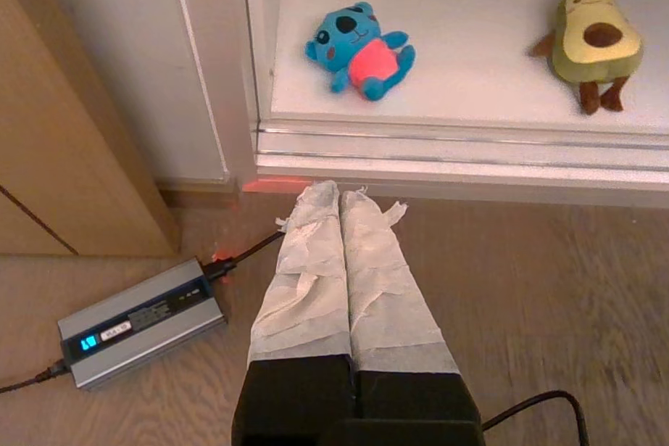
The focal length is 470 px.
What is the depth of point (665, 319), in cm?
71.3
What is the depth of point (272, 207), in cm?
79.3
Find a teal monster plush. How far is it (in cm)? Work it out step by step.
Position in the image: (351, 48)
Endpoints: (321, 24), (395, 84)
Apparent size = √((395 − 321)² + (84 − 24)²) = 95 px
Real size ≈ 15.6 cm
Distance from the camera = focal length × real size ÷ apparent size = 470 × 15.6 ÷ 95 = 77.2 cm
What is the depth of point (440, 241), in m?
0.767
